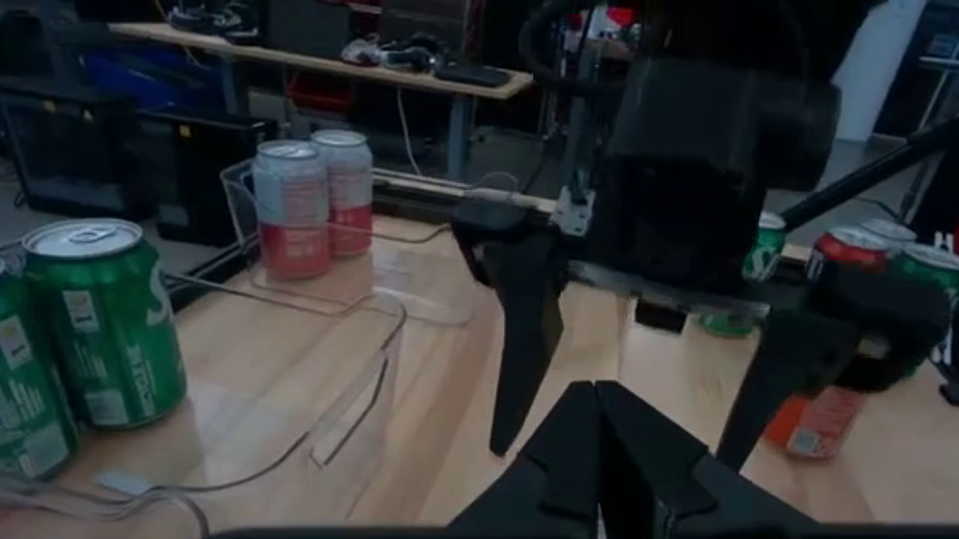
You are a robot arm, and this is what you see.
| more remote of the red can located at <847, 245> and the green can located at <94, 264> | red can |
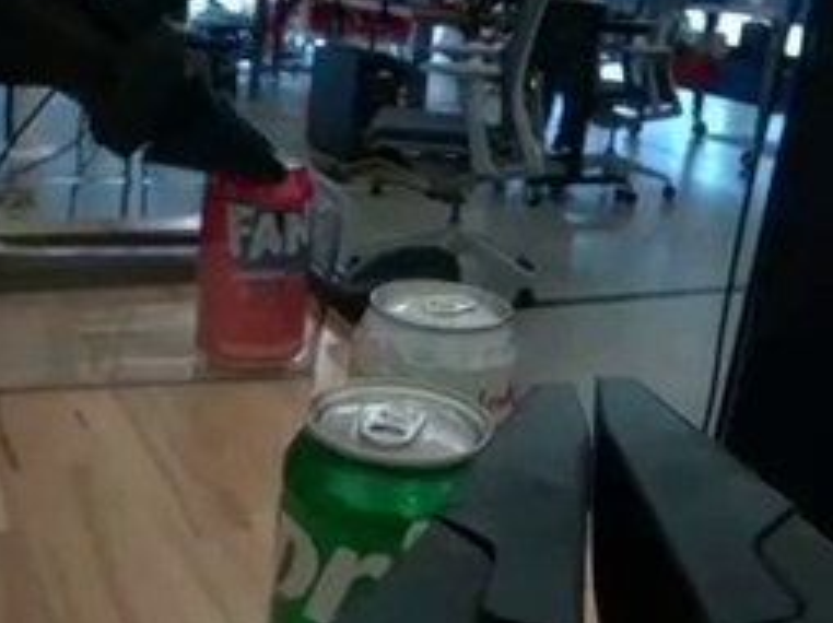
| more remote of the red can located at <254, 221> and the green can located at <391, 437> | red can |
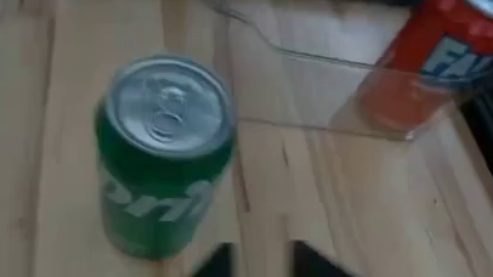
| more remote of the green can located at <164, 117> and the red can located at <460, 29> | red can |
